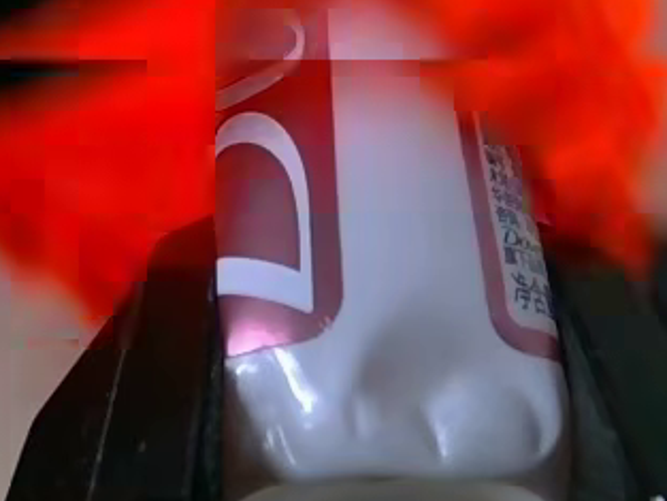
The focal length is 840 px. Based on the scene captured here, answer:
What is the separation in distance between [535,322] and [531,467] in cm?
1.2

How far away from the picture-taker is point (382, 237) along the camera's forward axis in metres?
0.07

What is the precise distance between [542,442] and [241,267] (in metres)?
0.03

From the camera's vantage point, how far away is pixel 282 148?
0.246 feet

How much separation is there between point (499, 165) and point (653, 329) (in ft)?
0.06

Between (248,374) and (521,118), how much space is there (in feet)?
0.13

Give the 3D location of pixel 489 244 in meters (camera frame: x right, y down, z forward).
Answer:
(0.013, -0.001, 0.073)

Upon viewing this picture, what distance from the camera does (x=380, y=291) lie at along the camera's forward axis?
69 mm

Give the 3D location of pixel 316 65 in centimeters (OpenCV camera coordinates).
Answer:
(-0.2, -1.8, 8.0)

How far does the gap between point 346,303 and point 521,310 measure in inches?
0.58

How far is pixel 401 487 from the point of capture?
0.07 m

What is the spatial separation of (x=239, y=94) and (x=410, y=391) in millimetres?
33

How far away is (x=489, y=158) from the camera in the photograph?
78 millimetres

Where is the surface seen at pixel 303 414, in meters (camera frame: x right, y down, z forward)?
(-0.002, 0.012, 0.065)

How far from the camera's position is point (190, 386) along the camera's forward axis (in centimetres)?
6.3

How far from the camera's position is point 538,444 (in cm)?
6.6

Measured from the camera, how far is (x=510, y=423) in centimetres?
6.6

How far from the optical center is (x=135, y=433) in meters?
0.06
